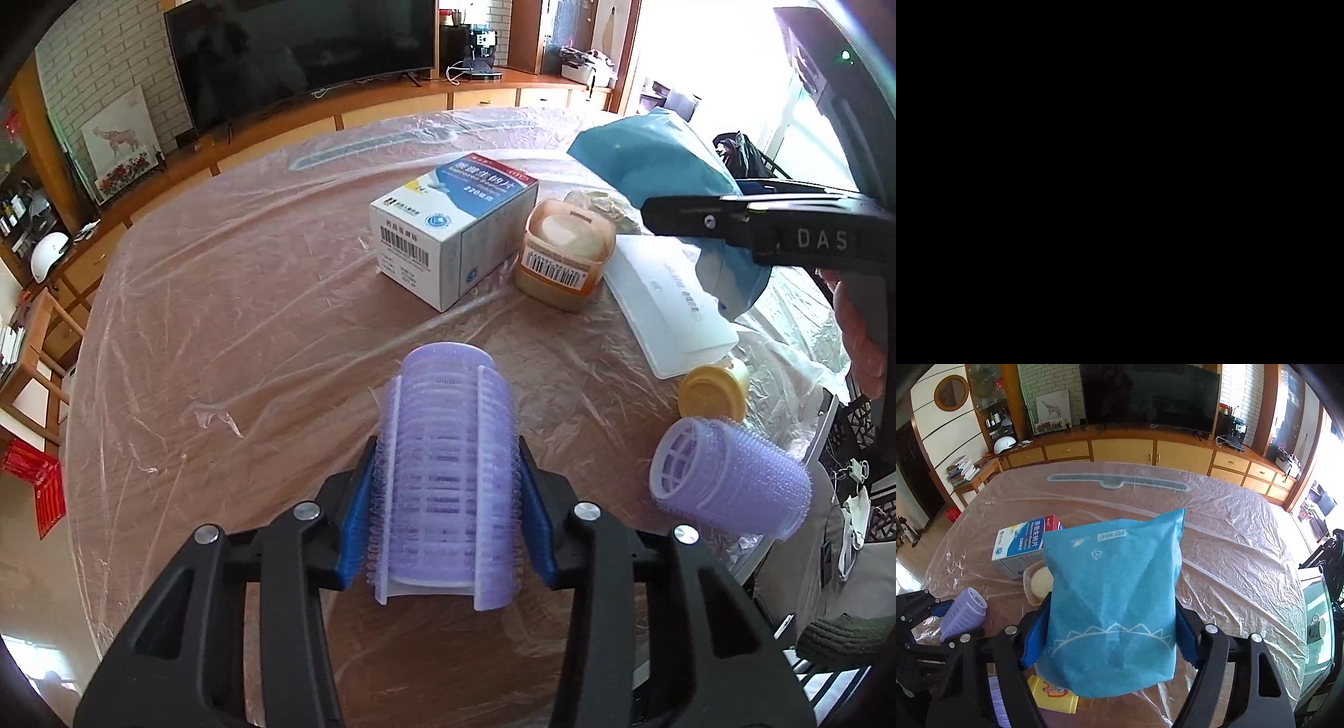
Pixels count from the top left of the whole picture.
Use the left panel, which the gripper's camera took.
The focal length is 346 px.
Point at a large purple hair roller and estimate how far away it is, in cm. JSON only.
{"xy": [446, 465], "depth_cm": 8.7}
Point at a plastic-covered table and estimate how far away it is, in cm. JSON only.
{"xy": [224, 314], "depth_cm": 16.1}
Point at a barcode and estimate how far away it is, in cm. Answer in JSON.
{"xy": [556, 268], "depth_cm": 14.7}
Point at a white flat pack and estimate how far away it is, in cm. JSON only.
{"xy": [670, 302], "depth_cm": 14.0}
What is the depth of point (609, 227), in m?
0.15
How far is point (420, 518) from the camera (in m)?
0.08
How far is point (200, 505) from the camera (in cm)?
11.1
